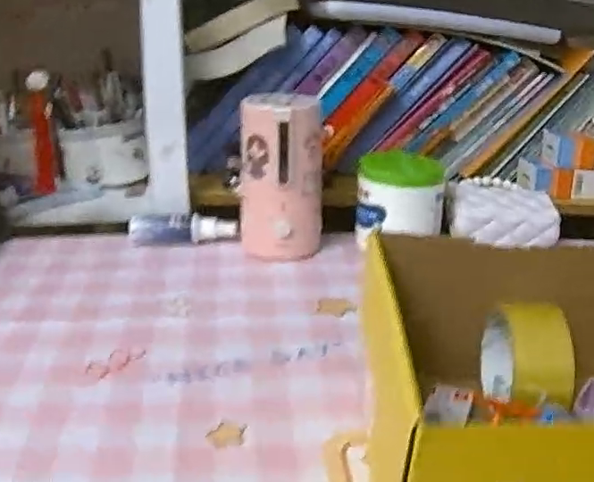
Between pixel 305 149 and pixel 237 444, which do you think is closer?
pixel 237 444

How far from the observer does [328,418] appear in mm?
449

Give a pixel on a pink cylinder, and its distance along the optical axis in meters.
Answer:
(280,188), 0.669 meters

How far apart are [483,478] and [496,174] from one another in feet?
2.11

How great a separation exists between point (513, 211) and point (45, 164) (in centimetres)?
52.6

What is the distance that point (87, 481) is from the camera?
1.248 ft

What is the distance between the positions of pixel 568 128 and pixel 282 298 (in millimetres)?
479

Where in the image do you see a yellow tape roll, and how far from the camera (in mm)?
(527, 352), 398 mm

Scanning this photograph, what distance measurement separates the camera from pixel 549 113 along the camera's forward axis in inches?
32.54

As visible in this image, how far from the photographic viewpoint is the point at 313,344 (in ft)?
1.78

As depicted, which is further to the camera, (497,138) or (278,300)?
(497,138)

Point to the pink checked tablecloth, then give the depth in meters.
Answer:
[124, 376], 0.492 meters

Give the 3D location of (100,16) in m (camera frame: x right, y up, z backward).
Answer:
(-0.288, 0.344, -0.938)

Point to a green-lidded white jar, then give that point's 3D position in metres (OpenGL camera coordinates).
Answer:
[401,196], at (0.105, 0.045, -0.670)

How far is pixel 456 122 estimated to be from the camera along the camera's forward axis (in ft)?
2.72

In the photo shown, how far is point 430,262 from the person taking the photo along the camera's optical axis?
1.485 feet

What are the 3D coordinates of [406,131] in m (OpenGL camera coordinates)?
(0.137, 0.139, -0.828)

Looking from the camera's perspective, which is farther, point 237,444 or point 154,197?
point 154,197

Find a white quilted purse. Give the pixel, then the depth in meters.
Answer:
(504,215), 0.714 meters

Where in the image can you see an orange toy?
(501,410)

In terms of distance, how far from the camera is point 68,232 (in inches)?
31.03

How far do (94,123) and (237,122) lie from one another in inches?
8.96

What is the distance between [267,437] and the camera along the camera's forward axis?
16.84 inches
